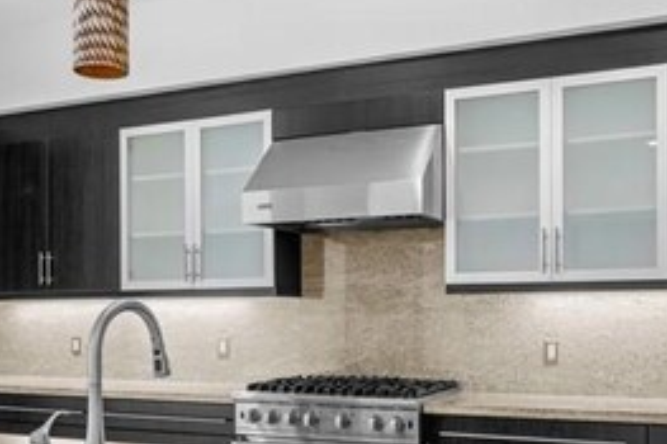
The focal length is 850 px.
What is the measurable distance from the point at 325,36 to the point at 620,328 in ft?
6.45

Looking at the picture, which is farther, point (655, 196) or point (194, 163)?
point (194, 163)

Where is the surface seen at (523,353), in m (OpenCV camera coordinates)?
(0.92, 0.64, 4.00)

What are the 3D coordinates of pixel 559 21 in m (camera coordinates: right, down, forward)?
(0.97, -0.84, 3.72)

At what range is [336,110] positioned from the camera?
424 cm

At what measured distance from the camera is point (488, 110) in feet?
12.8

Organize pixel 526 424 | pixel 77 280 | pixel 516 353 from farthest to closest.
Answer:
1. pixel 77 280
2. pixel 516 353
3. pixel 526 424

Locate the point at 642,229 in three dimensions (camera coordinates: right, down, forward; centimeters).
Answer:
(130, 4, 352)

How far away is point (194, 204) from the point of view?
14.9 ft

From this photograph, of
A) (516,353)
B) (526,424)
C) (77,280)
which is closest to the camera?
(526,424)

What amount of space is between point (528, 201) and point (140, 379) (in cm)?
259

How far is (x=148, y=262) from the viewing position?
467 centimetres

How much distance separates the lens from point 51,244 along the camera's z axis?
4.97 m

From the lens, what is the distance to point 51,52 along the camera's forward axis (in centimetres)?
503

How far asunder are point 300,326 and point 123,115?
1.52 m

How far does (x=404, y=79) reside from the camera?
409cm

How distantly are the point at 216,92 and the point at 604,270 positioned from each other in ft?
7.23

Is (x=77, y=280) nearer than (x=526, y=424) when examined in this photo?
No

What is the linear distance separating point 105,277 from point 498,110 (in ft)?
7.68

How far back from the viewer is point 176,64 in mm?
4616

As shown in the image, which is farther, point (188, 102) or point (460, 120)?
point (188, 102)

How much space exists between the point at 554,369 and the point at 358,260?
1170mm

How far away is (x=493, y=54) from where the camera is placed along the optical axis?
3915 millimetres
